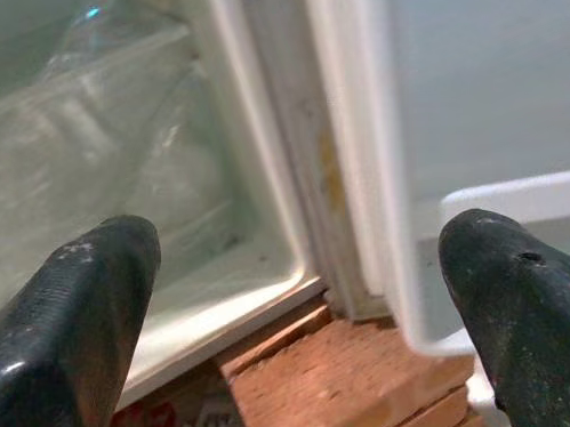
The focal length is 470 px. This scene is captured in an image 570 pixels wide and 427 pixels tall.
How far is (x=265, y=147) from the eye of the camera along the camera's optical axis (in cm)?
35.0

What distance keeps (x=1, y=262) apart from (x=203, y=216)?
18.0 centimetres

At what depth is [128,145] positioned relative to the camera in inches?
15.42

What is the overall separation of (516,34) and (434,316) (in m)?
0.158

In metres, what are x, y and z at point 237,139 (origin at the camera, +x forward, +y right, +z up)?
(0.403, -0.042, 0.064)

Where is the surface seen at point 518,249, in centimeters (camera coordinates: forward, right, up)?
(7.7, 3.8, -0.6)

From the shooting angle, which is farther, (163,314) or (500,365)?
(163,314)

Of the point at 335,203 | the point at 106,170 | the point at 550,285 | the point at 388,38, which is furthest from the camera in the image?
the point at 106,170

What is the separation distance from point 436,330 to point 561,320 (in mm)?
233

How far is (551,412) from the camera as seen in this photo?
0.067 m

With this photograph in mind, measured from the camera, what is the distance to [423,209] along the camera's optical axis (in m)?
0.234

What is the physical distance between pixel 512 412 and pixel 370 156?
0.157m

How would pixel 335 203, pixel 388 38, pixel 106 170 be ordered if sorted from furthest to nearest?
1. pixel 106 170
2. pixel 335 203
3. pixel 388 38

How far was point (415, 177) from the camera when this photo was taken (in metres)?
0.226

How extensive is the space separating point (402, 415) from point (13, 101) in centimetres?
41.0

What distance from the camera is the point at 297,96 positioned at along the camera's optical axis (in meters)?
0.286

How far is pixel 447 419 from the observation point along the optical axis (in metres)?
0.456

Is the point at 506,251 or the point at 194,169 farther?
the point at 194,169

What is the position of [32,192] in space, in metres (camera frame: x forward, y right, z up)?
(0.372, -0.206, 0.017)

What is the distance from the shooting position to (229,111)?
38.0cm

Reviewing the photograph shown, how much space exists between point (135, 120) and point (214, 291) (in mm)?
174

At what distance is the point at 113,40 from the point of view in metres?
0.348

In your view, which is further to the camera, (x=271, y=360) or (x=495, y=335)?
(x=271, y=360)
